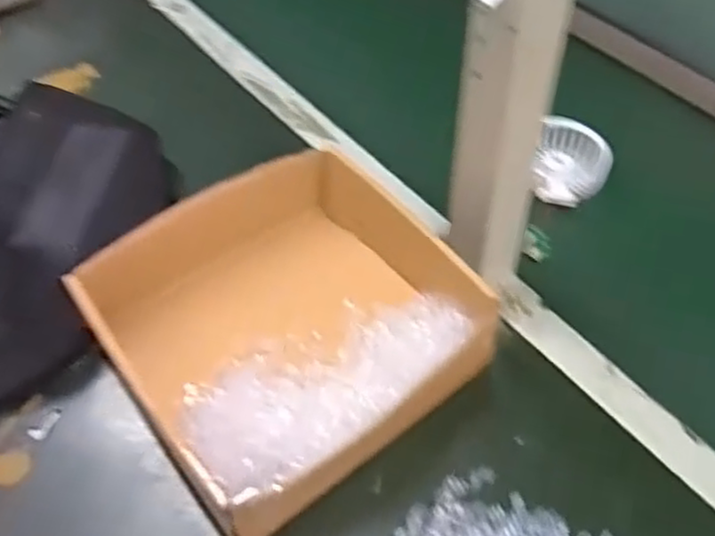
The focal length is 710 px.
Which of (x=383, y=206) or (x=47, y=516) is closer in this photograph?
(x=47, y=516)

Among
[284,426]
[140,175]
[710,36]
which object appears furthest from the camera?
[710,36]

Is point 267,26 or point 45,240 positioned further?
point 267,26

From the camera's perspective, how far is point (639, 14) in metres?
1.252

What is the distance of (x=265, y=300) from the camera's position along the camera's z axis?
0.550 m

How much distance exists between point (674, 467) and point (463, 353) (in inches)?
6.09

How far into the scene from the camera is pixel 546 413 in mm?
477

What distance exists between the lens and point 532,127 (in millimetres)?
441

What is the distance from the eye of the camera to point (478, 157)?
1.502 feet

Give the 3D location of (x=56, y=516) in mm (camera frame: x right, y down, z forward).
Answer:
(-172, 143, 458)

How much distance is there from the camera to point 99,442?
485mm

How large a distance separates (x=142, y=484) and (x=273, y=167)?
0.226 metres

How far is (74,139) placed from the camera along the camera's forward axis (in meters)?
0.571

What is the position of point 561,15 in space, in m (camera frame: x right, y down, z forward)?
(0.118, -0.146, 0.386)

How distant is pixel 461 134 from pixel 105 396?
11.53 inches

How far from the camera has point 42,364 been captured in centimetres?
51.4

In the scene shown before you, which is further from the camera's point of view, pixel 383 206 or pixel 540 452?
pixel 383 206

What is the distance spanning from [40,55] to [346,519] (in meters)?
0.596

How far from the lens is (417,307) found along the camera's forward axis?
0.512m

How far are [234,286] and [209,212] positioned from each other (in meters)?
0.058

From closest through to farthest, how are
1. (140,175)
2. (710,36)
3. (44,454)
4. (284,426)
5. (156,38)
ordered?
(284,426) < (44,454) < (140,175) < (156,38) < (710,36)

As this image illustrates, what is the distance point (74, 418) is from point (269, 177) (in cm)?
20.4

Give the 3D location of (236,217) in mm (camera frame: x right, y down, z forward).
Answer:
(-86, -39, 532)
